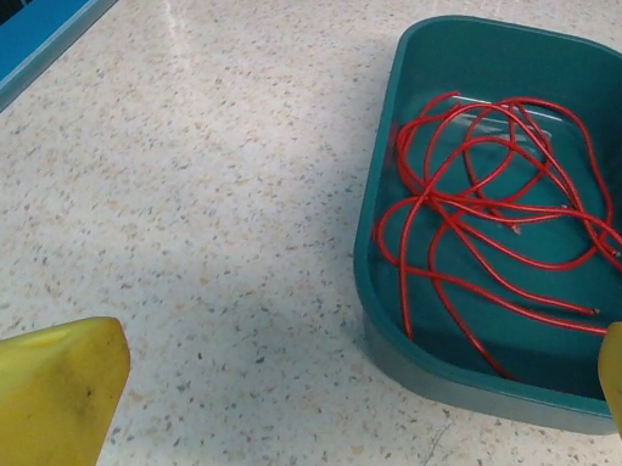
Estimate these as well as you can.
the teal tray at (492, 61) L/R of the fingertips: right
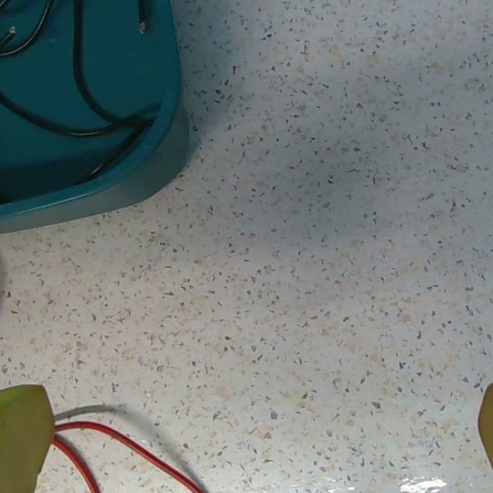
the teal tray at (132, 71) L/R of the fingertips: left
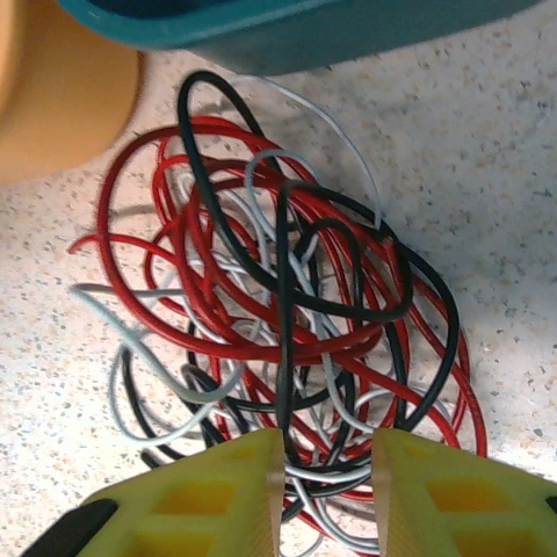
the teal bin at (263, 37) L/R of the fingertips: left
